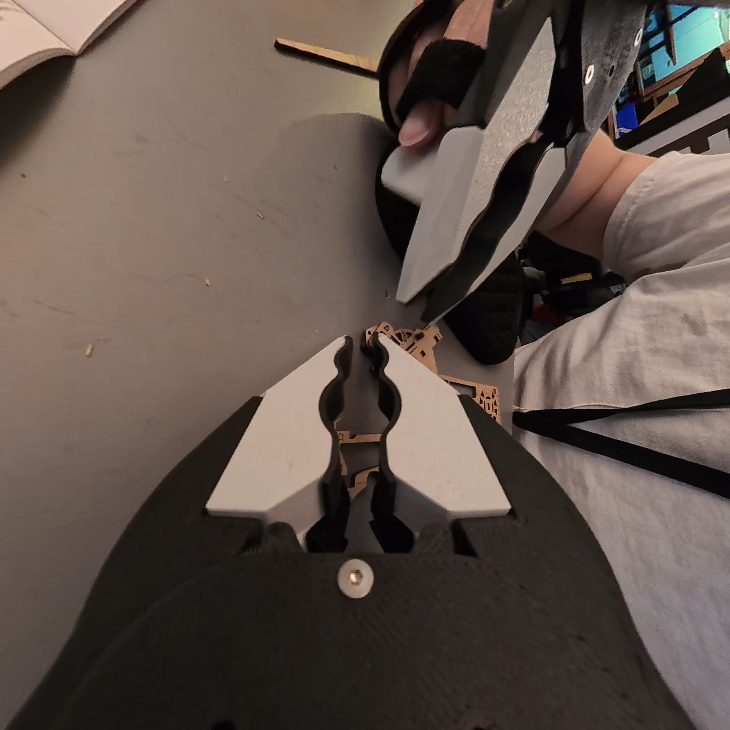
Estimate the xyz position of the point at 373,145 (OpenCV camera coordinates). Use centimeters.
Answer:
(0.5, -13.7, 19.1)

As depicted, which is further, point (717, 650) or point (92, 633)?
point (717, 650)

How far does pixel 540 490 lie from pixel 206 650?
2.63 inches

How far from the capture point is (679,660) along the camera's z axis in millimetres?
181

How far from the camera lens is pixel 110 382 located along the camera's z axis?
9.1 cm

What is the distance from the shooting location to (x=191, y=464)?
7.4cm

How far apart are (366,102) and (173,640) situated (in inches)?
9.98

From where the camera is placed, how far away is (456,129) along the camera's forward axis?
10.9cm

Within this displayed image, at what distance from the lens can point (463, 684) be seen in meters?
0.04

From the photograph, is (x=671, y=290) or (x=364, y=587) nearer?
(x=364, y=587)

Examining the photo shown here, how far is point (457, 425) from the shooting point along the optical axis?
84mm

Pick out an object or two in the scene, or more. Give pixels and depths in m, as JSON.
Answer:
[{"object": "loose wooden strip", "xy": [327, 55], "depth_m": 0.167}]

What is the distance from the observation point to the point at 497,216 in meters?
0.15

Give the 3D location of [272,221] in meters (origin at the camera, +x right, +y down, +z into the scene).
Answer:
(-0.041, -0.063, 0.135)

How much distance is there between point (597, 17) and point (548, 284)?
186.2 centimetres

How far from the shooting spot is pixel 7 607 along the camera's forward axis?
73 millimetres

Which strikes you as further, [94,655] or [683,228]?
[683,228]

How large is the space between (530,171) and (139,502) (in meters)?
0.20
